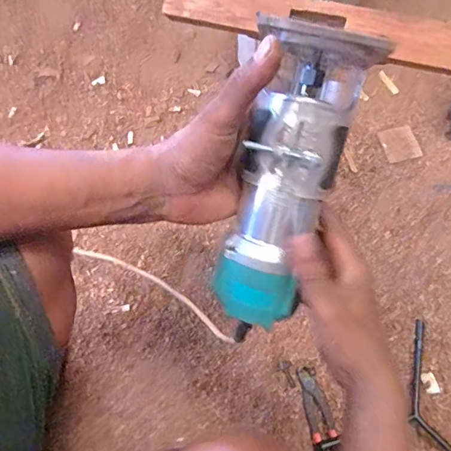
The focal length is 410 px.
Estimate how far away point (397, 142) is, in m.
0.77
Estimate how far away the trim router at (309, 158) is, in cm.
29.5
